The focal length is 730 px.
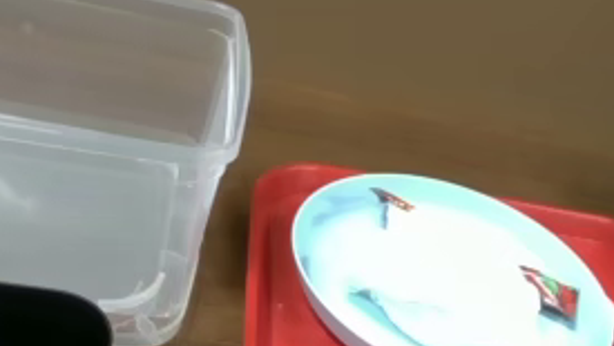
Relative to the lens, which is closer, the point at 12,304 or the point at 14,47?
the point at 12,304

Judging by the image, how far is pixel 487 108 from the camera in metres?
0.645

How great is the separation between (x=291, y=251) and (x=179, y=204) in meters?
0.098

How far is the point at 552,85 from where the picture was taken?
2.087 feet

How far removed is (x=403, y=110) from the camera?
62.4 centimetres

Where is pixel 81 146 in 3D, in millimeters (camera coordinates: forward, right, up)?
(293, -89, 11)

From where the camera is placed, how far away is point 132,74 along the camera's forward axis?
0.444 metres

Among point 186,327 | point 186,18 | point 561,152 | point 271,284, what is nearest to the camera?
point 186,327

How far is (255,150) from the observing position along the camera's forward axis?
50.6 cm

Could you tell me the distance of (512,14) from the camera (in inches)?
23.64

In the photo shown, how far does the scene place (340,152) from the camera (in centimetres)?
53.2

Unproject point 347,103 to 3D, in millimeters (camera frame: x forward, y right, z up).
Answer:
(611, 35, 58)

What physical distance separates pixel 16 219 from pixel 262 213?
0.453ft

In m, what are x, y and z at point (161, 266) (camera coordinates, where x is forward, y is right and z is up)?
(0.373, -0.073, -0.047)

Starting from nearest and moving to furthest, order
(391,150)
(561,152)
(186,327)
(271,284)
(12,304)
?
(12,304)
(186,327)
(271,284)
(391,150)
(561,152)

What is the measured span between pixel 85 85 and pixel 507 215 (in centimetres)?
27.6

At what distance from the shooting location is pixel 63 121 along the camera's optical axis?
460 mm

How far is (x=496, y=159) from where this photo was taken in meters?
0.584

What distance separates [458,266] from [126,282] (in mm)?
193

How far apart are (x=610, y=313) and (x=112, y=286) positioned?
277 millimetres

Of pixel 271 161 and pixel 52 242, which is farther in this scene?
pixel 271 161

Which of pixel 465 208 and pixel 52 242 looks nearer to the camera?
pixel 52 242

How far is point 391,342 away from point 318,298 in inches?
1.76
